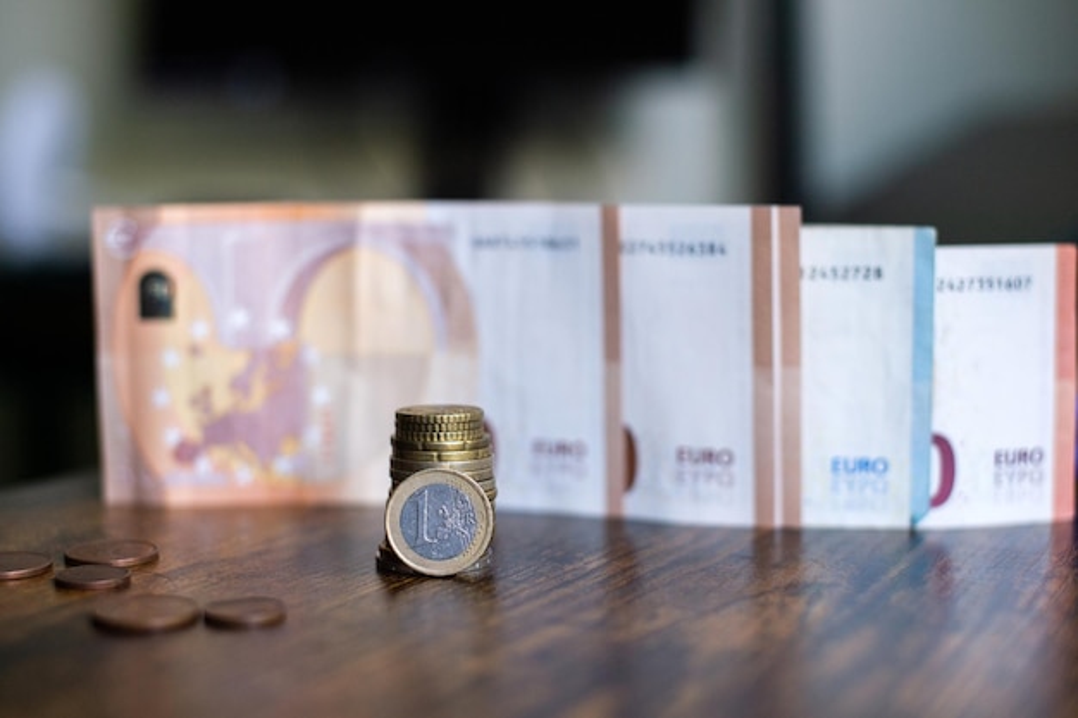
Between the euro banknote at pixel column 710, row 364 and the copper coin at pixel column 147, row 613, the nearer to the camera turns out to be the copper coin.
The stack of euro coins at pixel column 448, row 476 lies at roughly 0.397 m from the camera.
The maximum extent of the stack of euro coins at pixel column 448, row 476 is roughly 0.037 m.
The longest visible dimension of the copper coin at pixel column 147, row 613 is 0.021 m.
